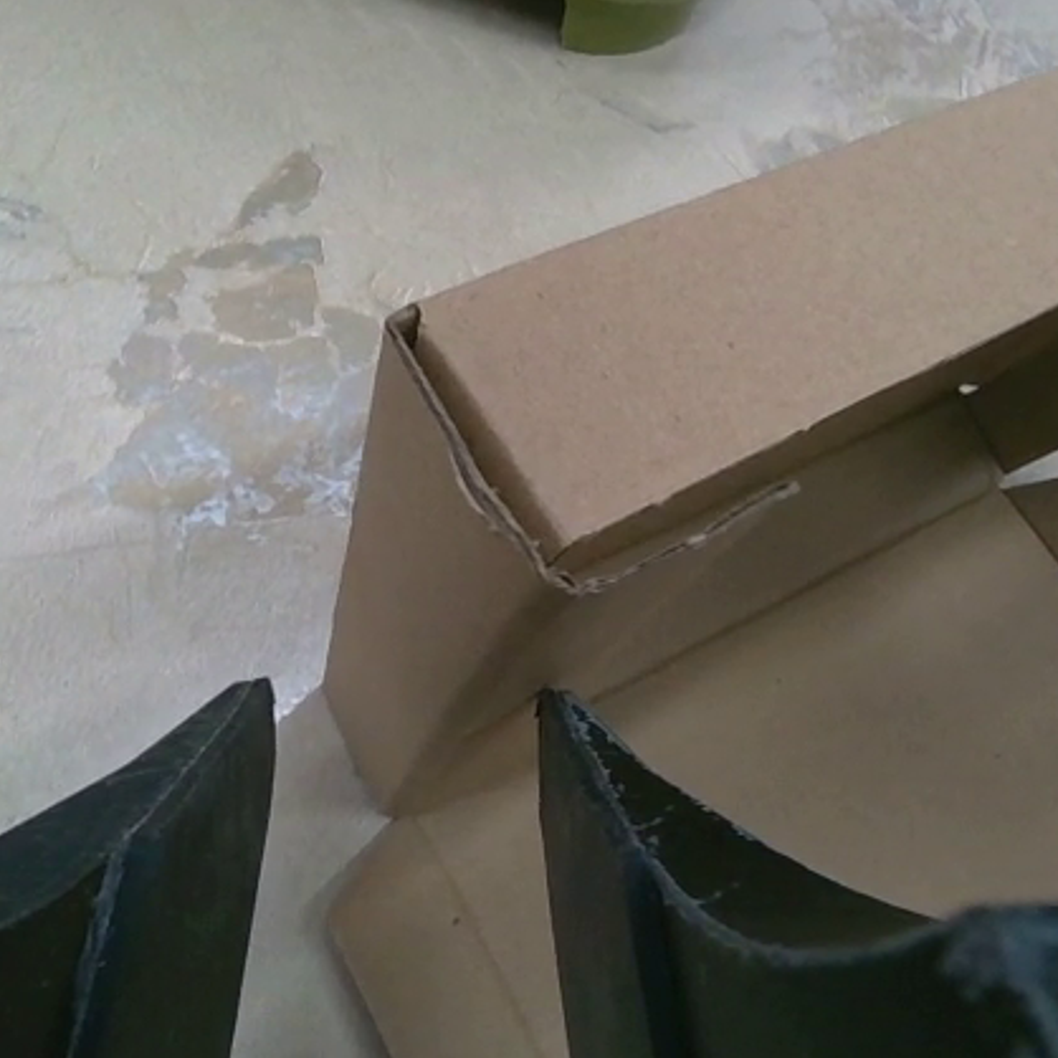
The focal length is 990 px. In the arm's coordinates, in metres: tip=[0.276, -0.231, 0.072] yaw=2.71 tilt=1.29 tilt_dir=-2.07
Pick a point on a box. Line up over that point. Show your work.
Box: at (687, 459)
Spot straight below the gripper: (404, 712)
Offset right in the image: about 0.014 m
Offset up in the image: about 0.008 m
Image right, in the arm's axes = (cos(yaw), sin(yaw)) = (cos(2.71), sin(2.71)) = (-0.908, 0.418)
Image up, in the arm's axes = (-sin(yaw), cos(yaw)) = (-0.418, -0.908)
Move = offset right * image right + offset up * image up = 0.014 * (-0.908, 0.418) + 0.008 * (-0.418, -0.908) = (-0.016, -0.001) m
New position = tip + move = (0.276, -0.231) + (-0.016, -0.001) = (0.260, -0.232) m
Length of the move = sqrt((-0.016)^2 + (-0.001)^2) = 0.016 m
Lined up before moving (within 0.02 m)? 0.016 < 0.02, so yes
